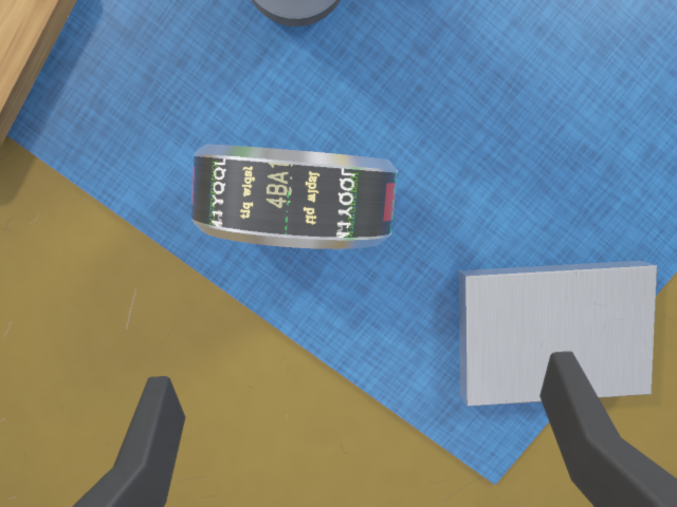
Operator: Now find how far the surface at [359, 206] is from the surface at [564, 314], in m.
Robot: 0.138m
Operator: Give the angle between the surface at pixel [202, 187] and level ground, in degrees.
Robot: 56°
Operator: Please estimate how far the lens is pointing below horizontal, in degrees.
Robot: 81°
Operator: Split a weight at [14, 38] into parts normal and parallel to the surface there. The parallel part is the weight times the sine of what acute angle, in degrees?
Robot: 0°
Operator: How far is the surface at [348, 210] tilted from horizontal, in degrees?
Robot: 30°
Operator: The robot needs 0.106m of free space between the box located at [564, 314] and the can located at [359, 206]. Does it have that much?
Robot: no
